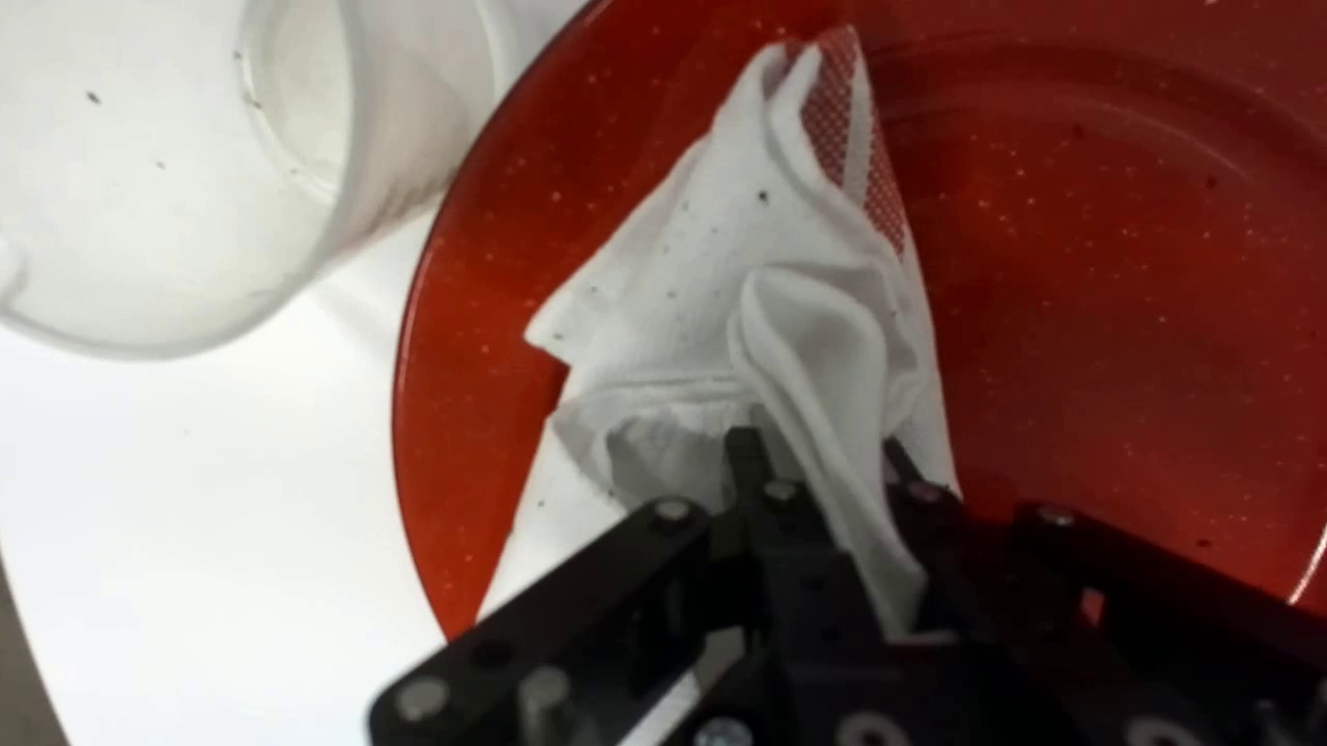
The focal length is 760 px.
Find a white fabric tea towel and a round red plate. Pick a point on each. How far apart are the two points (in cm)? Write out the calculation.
White fabric tea towel: pixel (790, 335), depth ~ 14.5 cm
Round red plate: pixel (1103, 125), depth ~ 15.7 cm
Offset in the image plane ~ 8.0 cm
Depth offset = 15.7 - 14.5 = 1.2 cm
Distance = sqrt(offset in the image plane**2 + depth offset**2) = sqrt(8.0**2 + 1.2**2) = 8.1 cm
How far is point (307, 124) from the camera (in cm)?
18.3
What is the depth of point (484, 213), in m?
0.158
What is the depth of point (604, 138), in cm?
15.5
